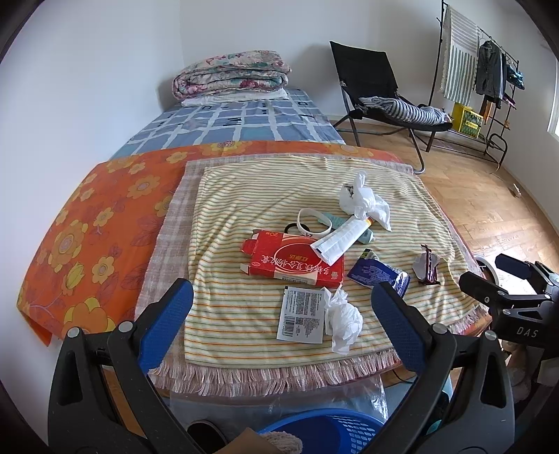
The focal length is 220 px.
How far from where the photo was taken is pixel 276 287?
0.300 m

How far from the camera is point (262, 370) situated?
218 mm

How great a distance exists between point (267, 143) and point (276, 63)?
766mm

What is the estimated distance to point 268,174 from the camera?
19.43 inches

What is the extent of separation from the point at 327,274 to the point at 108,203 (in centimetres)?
57.2

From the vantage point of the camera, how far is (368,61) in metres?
1.286

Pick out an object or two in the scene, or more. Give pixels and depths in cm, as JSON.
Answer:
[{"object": "crumpled white tissue", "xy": [341, 321], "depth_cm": 23.5}, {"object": "red cardboard carton", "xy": [297, 260], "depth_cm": 31.1}, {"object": "white wristband", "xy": [313, 224], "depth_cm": 39.1}, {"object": "yellow striped cloth", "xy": [245, 196], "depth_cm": 43.7}, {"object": "long white tube-shaped packet", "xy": [341, 239], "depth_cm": 32.3}, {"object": "flat white printed sachet", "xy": [302, 314], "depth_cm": 27.1}]

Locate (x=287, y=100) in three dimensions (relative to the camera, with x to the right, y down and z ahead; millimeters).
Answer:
(45, -766, 1221)

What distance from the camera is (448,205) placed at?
38.63 inches

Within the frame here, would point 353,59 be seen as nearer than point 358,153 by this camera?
No

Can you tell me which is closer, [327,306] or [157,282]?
[327,306]

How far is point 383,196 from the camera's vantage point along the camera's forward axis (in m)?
0.466

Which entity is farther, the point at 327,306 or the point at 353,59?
the point at 353,59

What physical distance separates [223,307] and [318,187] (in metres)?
0.321

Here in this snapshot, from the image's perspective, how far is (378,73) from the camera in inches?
51.12

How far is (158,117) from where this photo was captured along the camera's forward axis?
3.592ft

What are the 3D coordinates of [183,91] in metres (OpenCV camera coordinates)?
(-0.603, -0.803, 1.071)

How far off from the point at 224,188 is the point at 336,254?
0.912 ft
